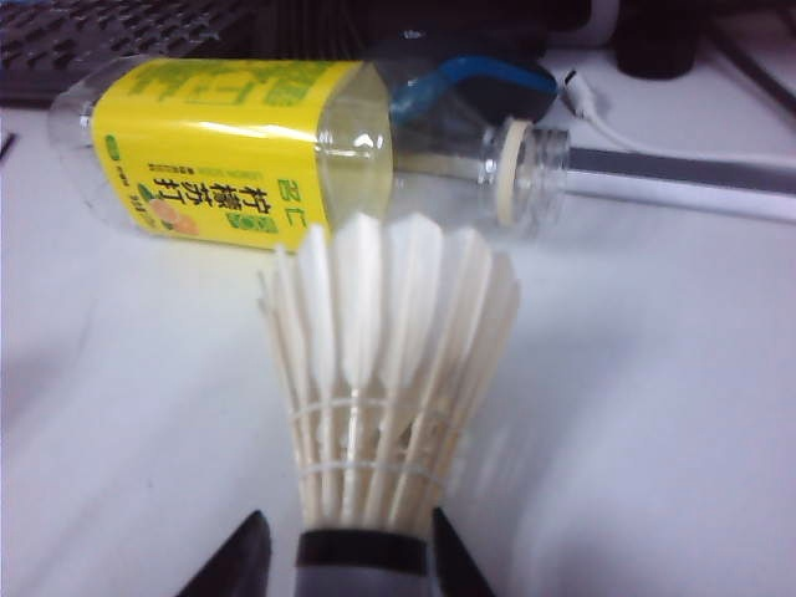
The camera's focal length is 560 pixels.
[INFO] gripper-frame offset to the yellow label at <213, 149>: left: 2 in, up: 1 in, forward: 4 in
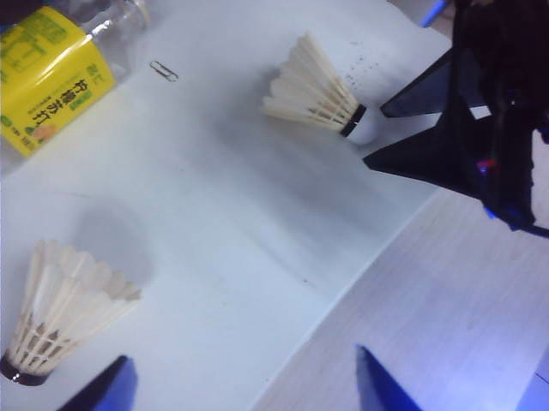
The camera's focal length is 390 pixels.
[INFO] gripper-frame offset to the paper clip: left: 4 in, up: 1 in, forward: 11 in
